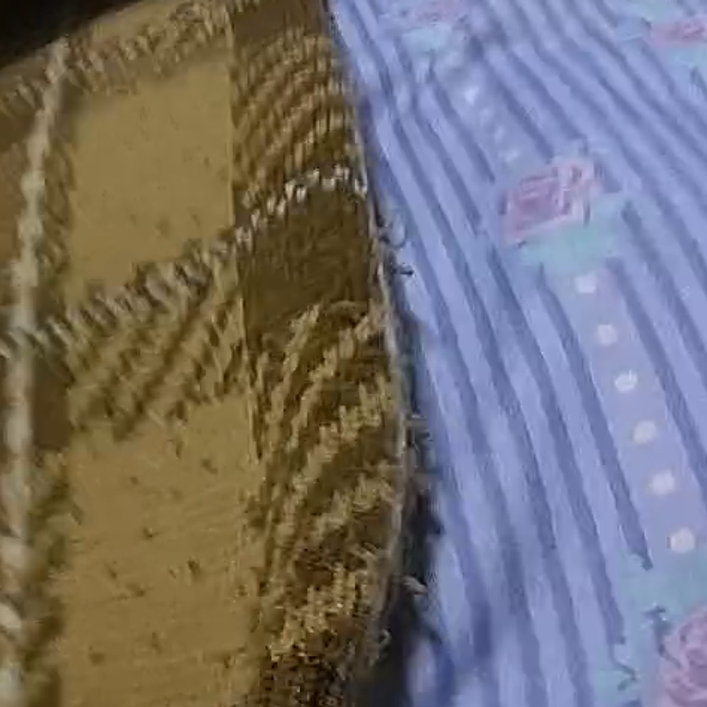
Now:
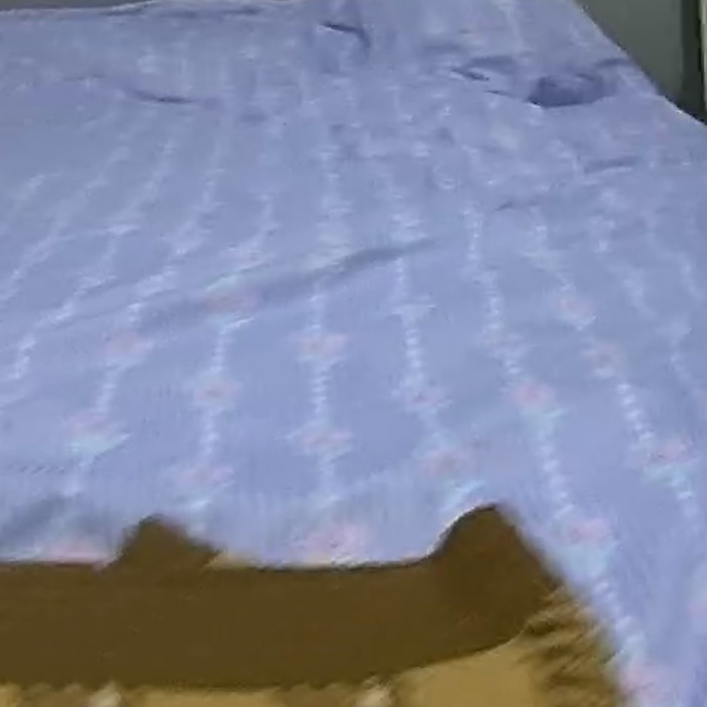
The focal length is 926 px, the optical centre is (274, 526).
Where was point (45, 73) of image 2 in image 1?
out of view
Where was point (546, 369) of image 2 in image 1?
out of view
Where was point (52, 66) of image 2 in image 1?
out of view
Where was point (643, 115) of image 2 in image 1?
out of view
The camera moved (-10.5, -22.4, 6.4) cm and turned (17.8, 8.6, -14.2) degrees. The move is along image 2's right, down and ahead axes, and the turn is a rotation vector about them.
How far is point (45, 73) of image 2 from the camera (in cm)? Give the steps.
Match in image 1: out of view, so can't triangulate
Depth ≈ 117.3 cm
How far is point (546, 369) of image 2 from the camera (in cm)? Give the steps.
Match in image 1: out of view, so can't triangulate
Depth ≈ 46.1 cm
